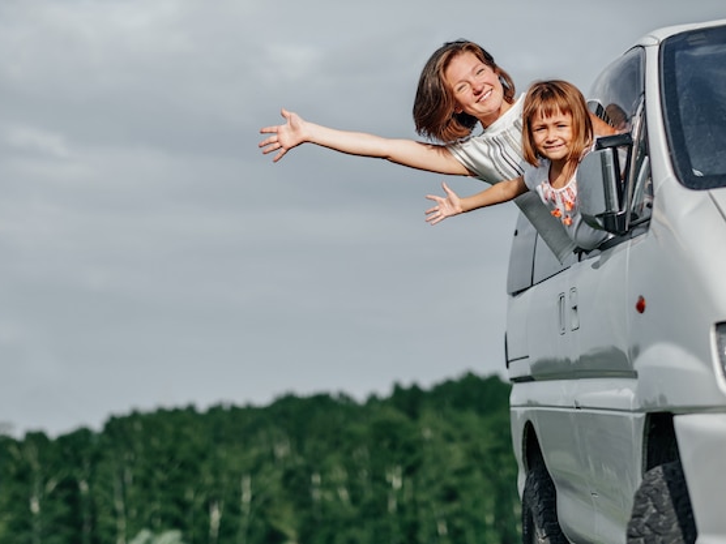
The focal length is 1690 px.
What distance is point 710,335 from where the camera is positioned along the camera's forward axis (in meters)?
5.26

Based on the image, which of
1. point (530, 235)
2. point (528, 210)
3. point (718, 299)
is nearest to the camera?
point (718, 299)

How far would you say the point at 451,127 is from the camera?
784cm

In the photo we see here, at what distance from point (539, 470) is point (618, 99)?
2.44 metres

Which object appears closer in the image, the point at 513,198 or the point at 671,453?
the point at 671,453

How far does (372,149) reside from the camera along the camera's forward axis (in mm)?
8016

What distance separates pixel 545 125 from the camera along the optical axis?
22.1 ft

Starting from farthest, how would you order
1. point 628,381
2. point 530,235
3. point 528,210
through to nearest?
point 530,235
point 528,210
point 628,381

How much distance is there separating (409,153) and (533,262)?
44.3 inches

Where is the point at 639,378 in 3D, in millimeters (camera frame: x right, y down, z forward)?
(972, 377, 5952)

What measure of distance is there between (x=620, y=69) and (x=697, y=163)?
4.21 feet

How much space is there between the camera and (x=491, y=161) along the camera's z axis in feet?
25.7

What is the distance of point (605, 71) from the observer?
7.60m

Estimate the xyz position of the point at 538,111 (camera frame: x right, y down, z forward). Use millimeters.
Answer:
(698, -638, 6716)

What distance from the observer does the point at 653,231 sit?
582 centimetres

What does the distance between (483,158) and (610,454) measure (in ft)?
5.93

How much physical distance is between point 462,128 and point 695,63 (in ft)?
5.40

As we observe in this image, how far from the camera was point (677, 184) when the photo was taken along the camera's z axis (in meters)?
5.79

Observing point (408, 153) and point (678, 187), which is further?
point (408, 153)

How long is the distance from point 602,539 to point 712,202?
2.00 m

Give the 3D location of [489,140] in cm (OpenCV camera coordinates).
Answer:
(58, -61, 780)

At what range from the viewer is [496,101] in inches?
302

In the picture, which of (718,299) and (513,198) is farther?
(513,198)
